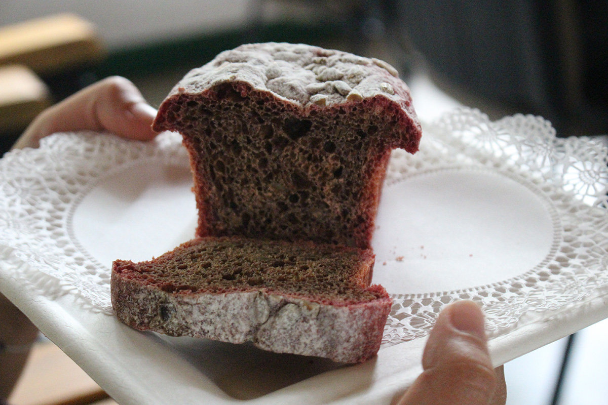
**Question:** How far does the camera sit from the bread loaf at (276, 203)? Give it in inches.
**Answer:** 13.3

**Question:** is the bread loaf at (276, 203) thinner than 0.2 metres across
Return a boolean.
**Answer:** True

